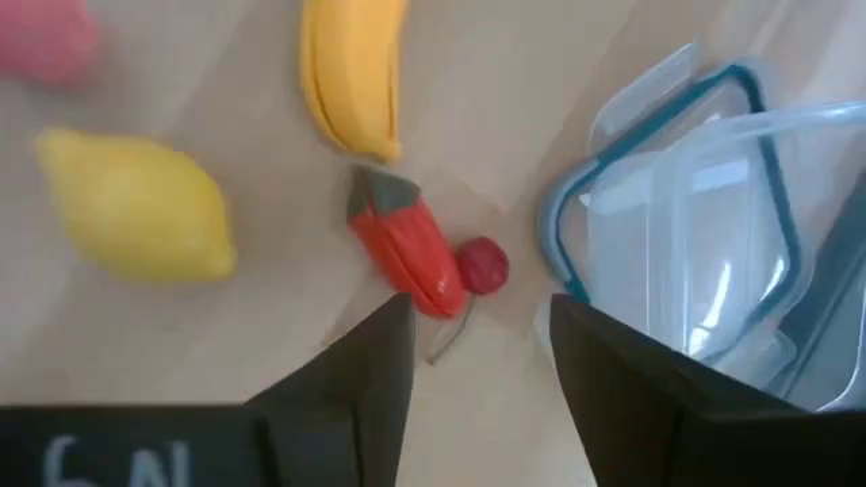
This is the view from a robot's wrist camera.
(1) Is the red pepper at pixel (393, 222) narrower than a width of 0.5 in?
Solution: nope
(2) Against the red pepper, is the pink ball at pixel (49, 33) down or up in the picture?
Solution: up
(3) Relative to the pink ball, which way is the red pepper in the photo: right or left?
Solution: right
